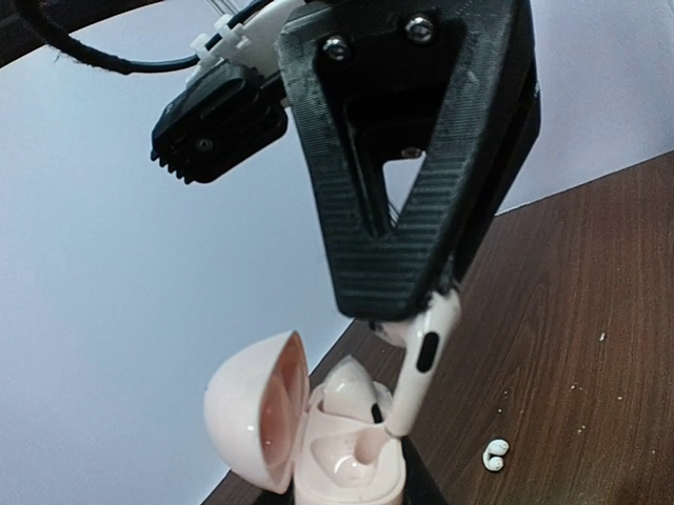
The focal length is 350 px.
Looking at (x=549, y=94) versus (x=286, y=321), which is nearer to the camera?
(x=549, y=94)

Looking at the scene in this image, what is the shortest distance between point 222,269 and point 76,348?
31.1 centimetres

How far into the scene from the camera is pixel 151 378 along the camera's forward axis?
523 mm

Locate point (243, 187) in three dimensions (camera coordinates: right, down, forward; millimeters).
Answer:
(-215, -159, 713)

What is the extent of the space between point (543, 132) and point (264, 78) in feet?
2.019

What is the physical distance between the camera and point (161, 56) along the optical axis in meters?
0.639

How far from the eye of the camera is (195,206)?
25.34 inches

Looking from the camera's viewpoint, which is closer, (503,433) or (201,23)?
(503,433)

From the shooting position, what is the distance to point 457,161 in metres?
0.059

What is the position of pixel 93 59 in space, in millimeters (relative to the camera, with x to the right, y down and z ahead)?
(-95, -77, 95)

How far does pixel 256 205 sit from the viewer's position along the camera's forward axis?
28.30 inches

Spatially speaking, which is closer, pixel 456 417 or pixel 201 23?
pixel 456 417

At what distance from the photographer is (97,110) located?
1.825 ft

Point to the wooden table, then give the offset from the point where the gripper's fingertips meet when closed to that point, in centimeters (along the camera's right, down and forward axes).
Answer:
(590, 315), offset (25.5, 0.1, 21.6)

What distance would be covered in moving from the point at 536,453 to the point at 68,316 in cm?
66.8

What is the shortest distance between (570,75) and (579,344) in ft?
1.516

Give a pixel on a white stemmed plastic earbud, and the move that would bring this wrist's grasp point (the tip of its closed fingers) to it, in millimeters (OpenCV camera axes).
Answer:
(427,358), offset (13, -36, -32)

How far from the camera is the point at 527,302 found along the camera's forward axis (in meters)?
0.406

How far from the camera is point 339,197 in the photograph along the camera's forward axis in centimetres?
6.9
